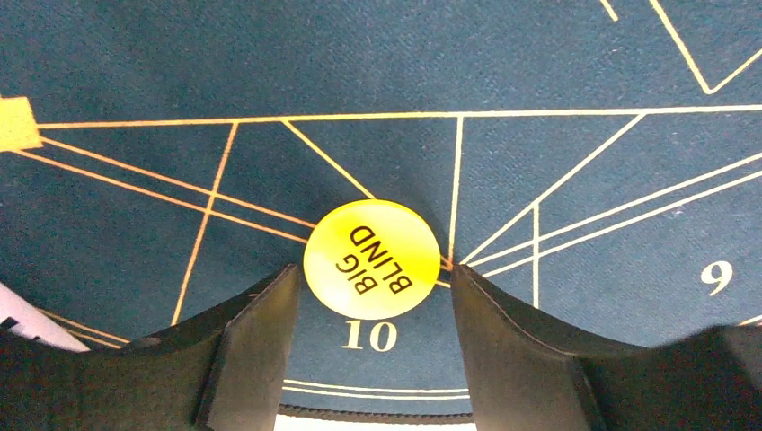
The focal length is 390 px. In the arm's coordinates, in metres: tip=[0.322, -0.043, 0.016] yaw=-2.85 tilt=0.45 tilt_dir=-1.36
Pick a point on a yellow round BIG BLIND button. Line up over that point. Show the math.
Yellow round BIG BLIND button: pixel (371, 251)
Where the gripper would land: (377, 268)
Offset right in the picture ≈ -0.002 m
Offset up in the picture ≈ 0.013 m
Picture right, in the arm's axes = (cos(yaw), sin(yaw)) = (cos(-2.85), sin(-2.85)) = (-0.958, -0.287)
Picture up, in the arm's axes = (-sin(yaw), cos(yaw)) = (0.287, -0.958)
Move = offset right × picture right + offset up × picture up = -0.002 × (-0.958, -0.287) + 0.013 × (0.287, -0.958) = (0.006, -0.012) m
Target = tip + move = (0.322, -0.043) + (0.006, -0.012) = (0.328, -0.055) m
Distance to move = √(0.006² + (-0.012)²) = 0.013 m
Lined up before the move (within 0.02 m)? 0.013 < 0.02, so yes
